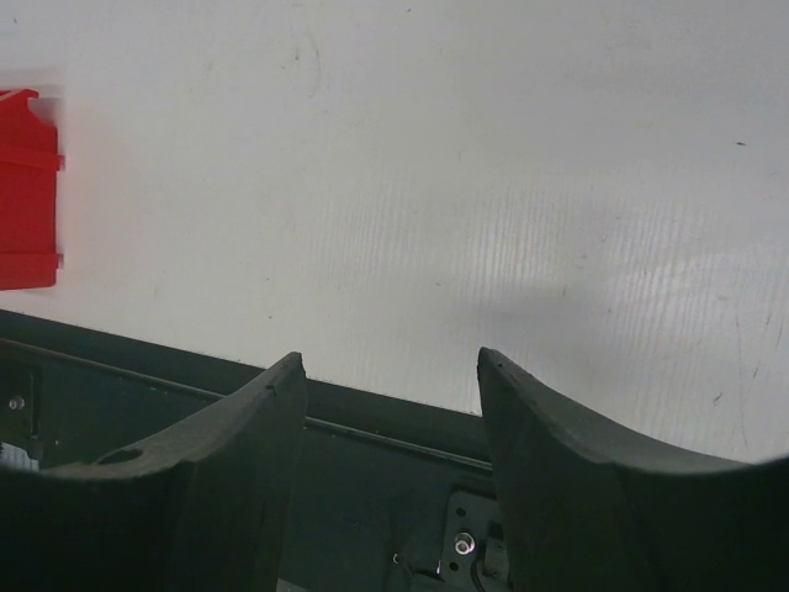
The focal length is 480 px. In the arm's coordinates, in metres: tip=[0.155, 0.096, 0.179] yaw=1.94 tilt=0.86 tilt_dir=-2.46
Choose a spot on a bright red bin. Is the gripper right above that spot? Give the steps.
Bright red bin: at (28, 138)
Where the gripper would land: (485, 309)
Gap right in the image ≈ -0.383 m
Gap up in the image ≈ 0.138 m
Image right, in the arm's axes = (cos(yaw), sin(yaw)) = (cos(1.94), sin(1.94)) = (-0.361, 0.933)
Image up, in the arm's axes = (-sin(yaw), cos(yaw)) = (-0.933, -0.361)
Move = gap right · image right + gap up · image up = -0.383 · (-0.361, 0.933) + 0.138 · (-0.933, -0.361) = (0.010, -0.407) m
Target = tip + move = (0.155, 0.096) + (0.010, -0.407) = (0.165, -0.311) m
Length of the move = √(0.010² + (-0.407)²) = 0.407 m
Lined up (within 0.02 m)? 0.407 ≥ 0.02, so no
